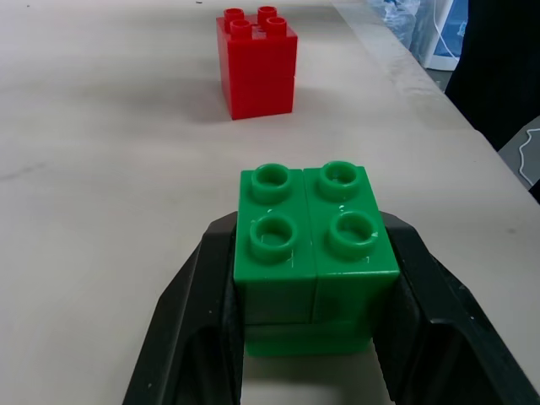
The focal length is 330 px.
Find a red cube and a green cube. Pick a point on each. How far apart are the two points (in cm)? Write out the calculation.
Red cube: at (256, 61), depth ≈ 14.6 cm
Green cube: at (316, 243), depth ≈ 7.2 cm
Offset in the image plane ≈ 7.3 cm
Depth offset = 14.6 − 7.2 = 7.4 cm
Straight-line distance = √(offset in the image plane² + depth offset²) = √(7.3² + 7.4²) = 10.4 cm
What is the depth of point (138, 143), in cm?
14.7
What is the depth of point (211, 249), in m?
0.078
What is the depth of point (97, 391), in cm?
7.9
